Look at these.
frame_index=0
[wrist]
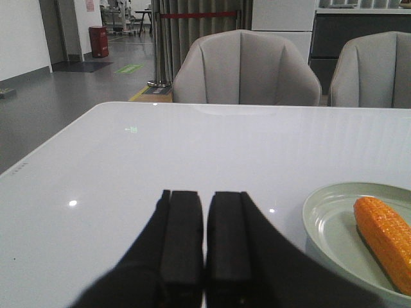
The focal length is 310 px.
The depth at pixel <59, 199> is 0.45 m.
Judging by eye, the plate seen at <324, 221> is 0.39 m from the camera.
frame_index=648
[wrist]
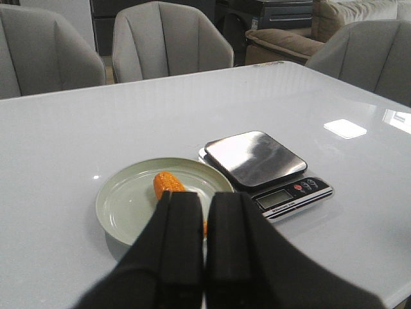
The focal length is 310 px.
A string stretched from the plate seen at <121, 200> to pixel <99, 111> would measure 0.35 m.
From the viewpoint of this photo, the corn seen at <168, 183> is 0.46 m away.
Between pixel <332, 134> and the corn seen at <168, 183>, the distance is 0.42 m.
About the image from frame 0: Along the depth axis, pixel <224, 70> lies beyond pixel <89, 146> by 0.50 m.
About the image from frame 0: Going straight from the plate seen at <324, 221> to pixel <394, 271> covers 0.10 m.
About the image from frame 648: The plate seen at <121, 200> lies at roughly 0.47 m from the camera.
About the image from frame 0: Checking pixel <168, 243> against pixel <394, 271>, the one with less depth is pixel <168, 243>.
